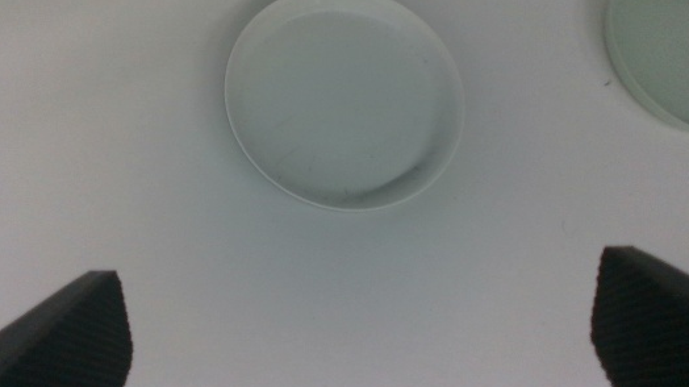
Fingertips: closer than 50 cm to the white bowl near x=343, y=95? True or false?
True
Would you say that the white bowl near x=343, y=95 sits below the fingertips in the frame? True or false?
False
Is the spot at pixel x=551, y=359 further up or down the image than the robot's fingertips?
Down
